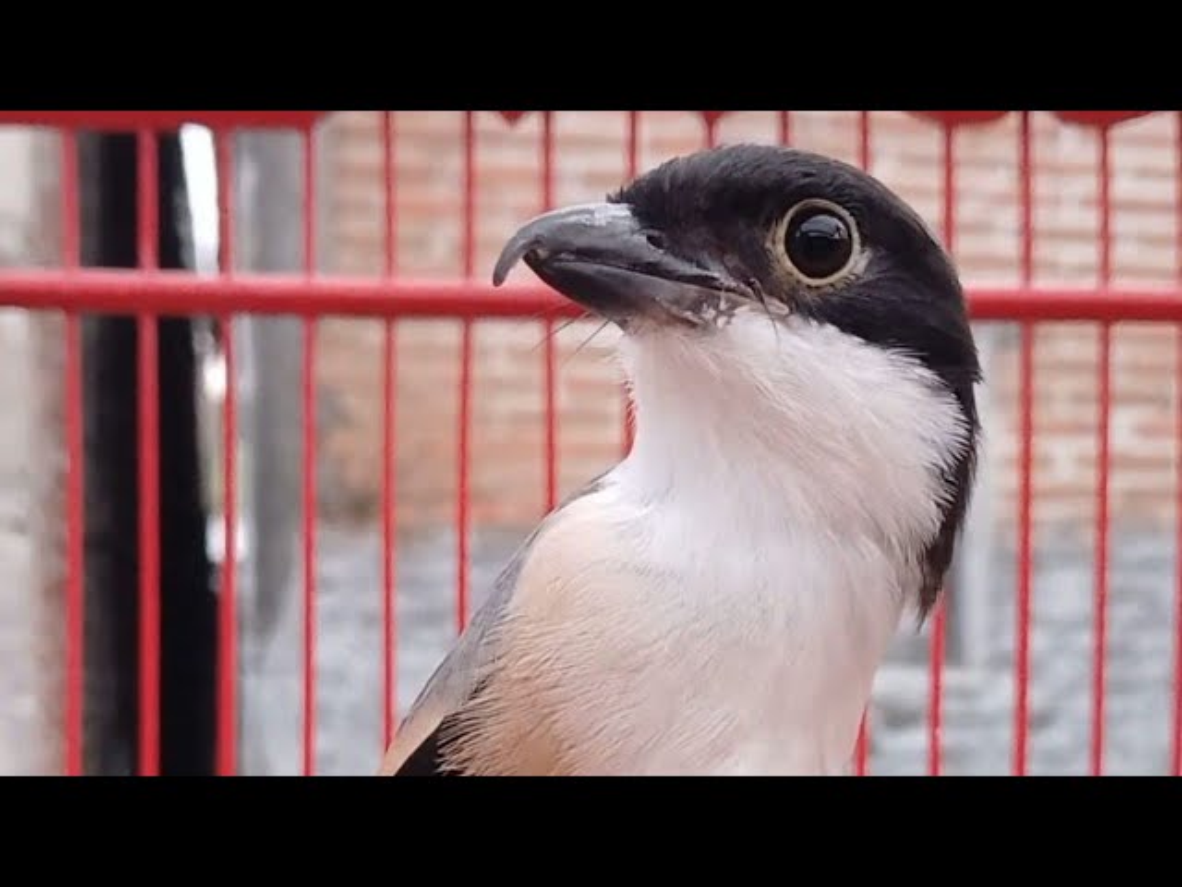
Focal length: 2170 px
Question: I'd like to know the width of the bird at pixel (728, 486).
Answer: The bird at pixel (728, 486): about 6.7 cm.

